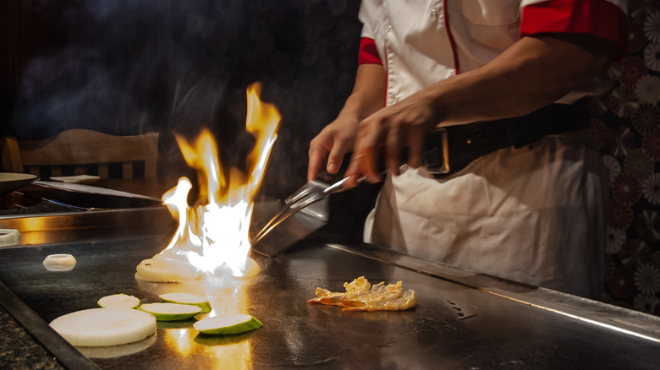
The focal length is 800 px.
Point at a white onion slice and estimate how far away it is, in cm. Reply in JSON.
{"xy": [104, 326], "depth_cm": 68.6}
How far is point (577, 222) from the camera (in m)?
1.036
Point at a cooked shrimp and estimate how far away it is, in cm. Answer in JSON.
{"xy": [367, 296], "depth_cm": 79.7}
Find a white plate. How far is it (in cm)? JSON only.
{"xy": [76, 179], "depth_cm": 140.6}
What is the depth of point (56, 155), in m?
1.827
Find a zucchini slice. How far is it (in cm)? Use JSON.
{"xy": [228, 324], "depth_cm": 70.0}
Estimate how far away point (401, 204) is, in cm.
115.6
